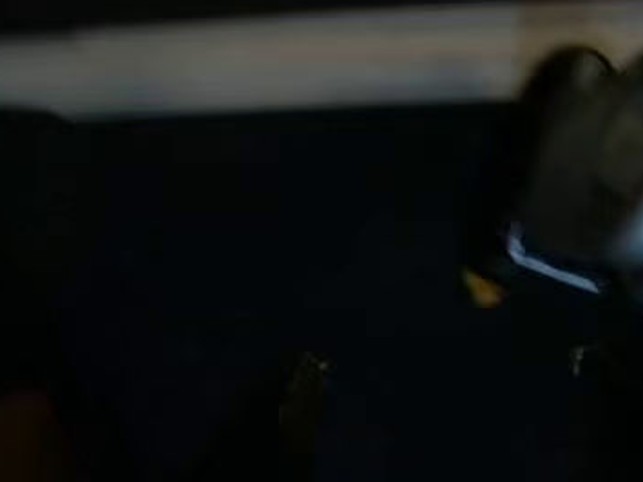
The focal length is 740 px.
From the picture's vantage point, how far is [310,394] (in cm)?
9.5

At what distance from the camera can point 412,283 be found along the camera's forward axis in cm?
59.1

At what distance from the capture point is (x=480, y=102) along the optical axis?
53.2cm

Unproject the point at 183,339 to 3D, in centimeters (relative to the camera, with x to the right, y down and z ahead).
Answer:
(-11.7, 8.5, 64.4)

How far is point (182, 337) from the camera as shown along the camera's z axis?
64.3cm

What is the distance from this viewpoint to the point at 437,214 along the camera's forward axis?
56.7 centimetres

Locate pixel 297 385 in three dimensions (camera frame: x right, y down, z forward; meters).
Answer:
(-0.003, 0.018, 0.092)

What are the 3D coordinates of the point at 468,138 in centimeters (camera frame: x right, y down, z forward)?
(10.8, -7.5, 54.2)

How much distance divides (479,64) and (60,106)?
0.309 m

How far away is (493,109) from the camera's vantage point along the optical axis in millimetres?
531

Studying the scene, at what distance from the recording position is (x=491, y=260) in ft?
1.799

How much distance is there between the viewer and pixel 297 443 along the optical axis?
87mm

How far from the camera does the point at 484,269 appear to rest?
560 millimetres
